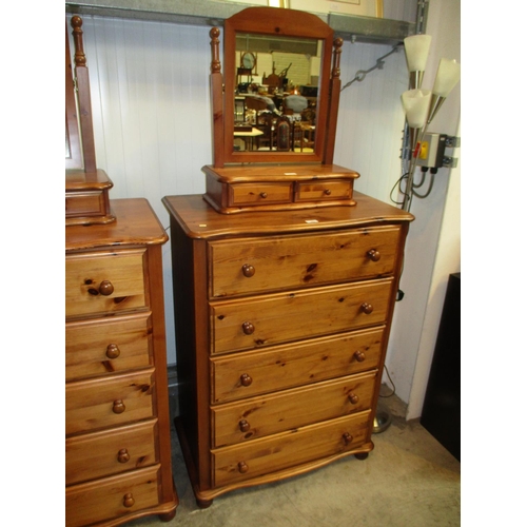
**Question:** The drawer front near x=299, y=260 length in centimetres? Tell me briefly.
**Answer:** Around 67 centimeters, longest side.

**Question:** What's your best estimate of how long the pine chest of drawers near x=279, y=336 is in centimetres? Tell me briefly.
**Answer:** I'd guess 117 centimeters.

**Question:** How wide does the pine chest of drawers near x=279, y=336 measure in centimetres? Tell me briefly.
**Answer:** It's about 80 centimeters across.

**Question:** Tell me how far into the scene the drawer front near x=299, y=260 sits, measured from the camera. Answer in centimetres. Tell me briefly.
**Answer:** It's roughly 211 centimeters from the lens.

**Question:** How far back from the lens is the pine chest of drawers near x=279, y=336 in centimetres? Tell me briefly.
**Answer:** Estimated at 219 centimeters.

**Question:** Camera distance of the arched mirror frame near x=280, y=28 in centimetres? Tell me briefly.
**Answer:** I'd say 217 centimeters.

